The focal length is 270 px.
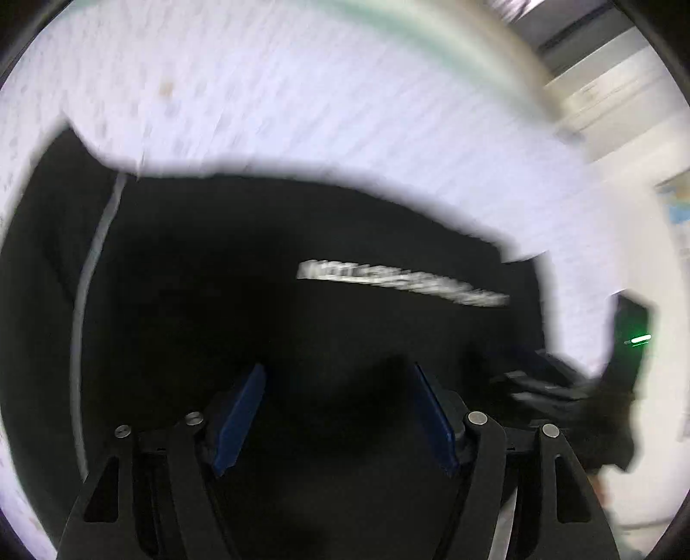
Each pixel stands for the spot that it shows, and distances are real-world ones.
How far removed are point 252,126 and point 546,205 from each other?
0.617 metres

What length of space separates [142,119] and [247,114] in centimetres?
10.3

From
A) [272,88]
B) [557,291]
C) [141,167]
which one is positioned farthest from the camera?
[557,291]

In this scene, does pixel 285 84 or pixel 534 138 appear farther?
pixel 534 138

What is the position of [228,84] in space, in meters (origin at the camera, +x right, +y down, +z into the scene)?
(-0.116, -0.215, 0.195)

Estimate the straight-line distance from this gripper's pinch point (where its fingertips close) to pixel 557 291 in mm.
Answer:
542

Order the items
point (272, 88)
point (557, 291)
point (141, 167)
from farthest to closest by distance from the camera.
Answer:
point (557, 291) > point (272, 88) > point (141, 167)

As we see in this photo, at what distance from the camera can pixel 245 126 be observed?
0.197 m

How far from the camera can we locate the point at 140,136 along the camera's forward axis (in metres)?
0.148

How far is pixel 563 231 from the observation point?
1.525ft

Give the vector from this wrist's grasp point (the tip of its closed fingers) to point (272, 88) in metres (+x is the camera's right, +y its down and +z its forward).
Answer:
(-0.072, -0.252, 0.086)

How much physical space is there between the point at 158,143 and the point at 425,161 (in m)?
0.280

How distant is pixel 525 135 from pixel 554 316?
18.65 inches

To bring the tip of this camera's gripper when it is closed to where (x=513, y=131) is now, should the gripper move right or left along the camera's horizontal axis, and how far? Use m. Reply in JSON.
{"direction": "right", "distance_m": 0.423}

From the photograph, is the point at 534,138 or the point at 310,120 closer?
the point at 310,120

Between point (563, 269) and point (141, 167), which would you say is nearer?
point (141, 167)

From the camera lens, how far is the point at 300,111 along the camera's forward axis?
22.7cm

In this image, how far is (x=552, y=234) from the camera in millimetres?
442

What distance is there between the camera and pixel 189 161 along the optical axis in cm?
17.0

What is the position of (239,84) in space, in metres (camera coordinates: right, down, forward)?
(-0.105, -0.217, 0.200)

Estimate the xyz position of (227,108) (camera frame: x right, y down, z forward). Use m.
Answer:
(-0.107, -0.174, 0.191)

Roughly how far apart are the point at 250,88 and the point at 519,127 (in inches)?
25.74

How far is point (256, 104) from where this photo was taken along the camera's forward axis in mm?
205

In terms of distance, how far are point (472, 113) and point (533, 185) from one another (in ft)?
0.695

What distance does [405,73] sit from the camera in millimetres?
328

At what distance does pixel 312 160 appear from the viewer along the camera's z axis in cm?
21.9
